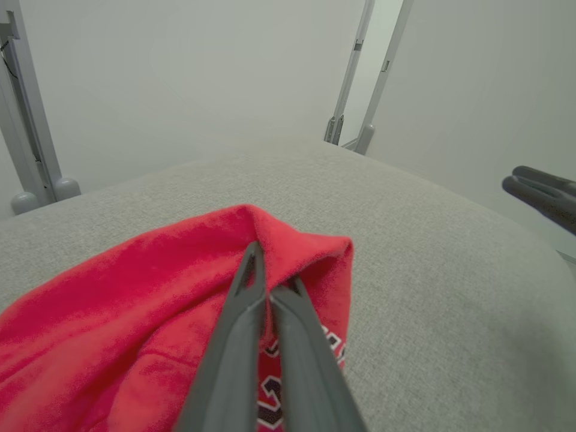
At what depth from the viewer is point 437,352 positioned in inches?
8.68

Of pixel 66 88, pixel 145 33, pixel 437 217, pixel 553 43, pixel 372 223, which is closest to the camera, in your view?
pixel 372 223

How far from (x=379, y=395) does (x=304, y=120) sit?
101.7 centimetres

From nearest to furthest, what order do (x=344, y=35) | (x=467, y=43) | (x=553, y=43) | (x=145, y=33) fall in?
(x=145, y=33) < (x=553, y=43) < (x=467, y=43) < (x=344, y=35)

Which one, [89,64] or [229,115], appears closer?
[89,64]

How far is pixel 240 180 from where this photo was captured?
381mm

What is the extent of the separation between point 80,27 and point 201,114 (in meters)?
0.306

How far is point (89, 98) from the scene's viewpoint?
0.514m

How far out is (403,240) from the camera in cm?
33.8

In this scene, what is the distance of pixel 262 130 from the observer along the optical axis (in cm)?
93.7

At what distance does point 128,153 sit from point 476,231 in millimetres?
656

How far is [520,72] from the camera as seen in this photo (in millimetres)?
639

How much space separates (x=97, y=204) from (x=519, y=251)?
1.615 ft

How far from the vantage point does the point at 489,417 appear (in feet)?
0.621

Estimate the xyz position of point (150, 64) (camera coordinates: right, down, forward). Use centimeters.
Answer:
(-26.9, -29.8, 57.4)

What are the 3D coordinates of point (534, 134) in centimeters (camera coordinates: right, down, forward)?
(53.9, -17.9, 65.7)

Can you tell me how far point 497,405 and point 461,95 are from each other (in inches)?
28.52

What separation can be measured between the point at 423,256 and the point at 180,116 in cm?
60.3

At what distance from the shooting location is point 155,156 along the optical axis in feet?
2.248

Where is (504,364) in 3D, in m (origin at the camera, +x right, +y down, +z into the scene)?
(0.169, 0.116, 0.227)

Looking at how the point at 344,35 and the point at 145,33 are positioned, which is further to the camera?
the point at 344,35

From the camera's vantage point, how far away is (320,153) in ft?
1.733

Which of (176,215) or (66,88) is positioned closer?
(176,215)
